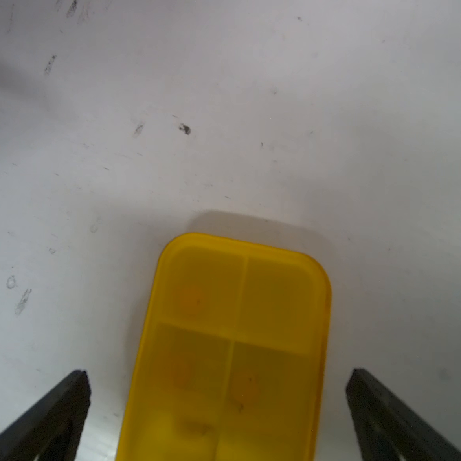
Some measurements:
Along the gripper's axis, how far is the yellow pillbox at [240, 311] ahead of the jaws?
0.7 in.
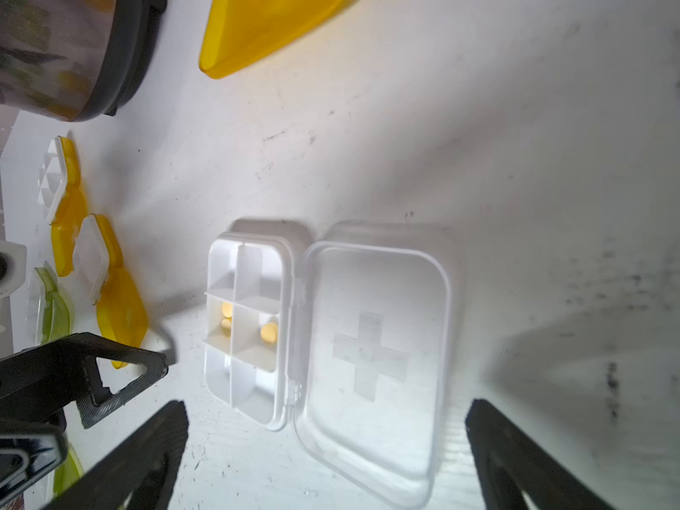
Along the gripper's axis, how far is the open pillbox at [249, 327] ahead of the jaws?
2.8 in.
